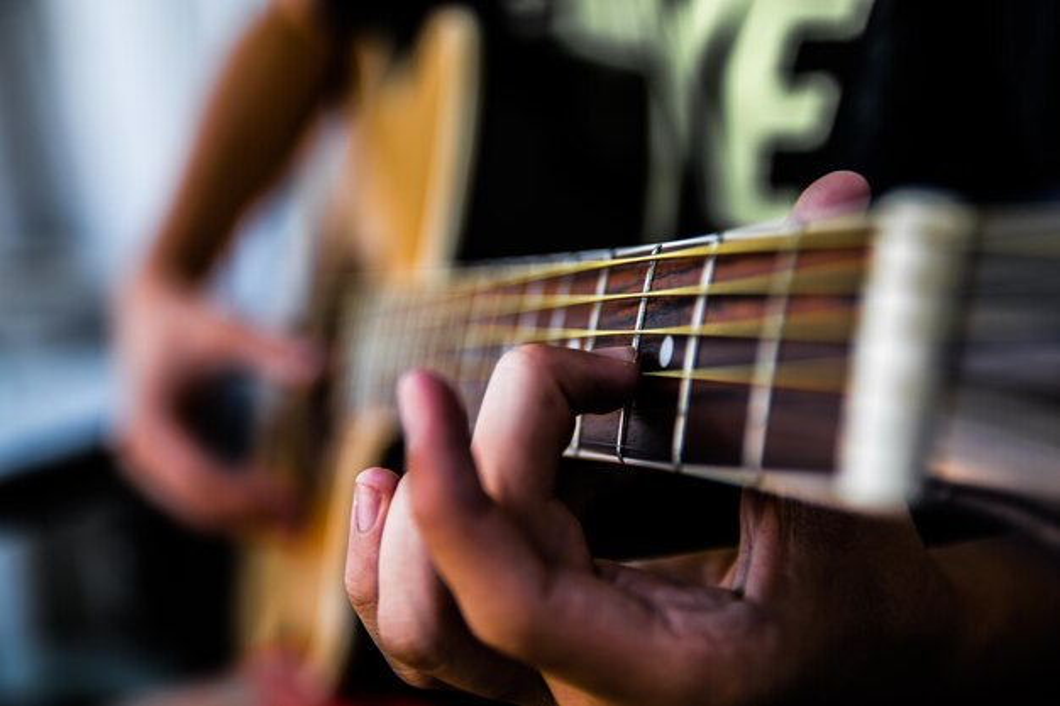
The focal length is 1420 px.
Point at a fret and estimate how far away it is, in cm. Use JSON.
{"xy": [767, 361], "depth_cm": 27.5}
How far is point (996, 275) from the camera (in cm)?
23.7
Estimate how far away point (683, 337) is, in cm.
28.9
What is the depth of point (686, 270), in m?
0.289
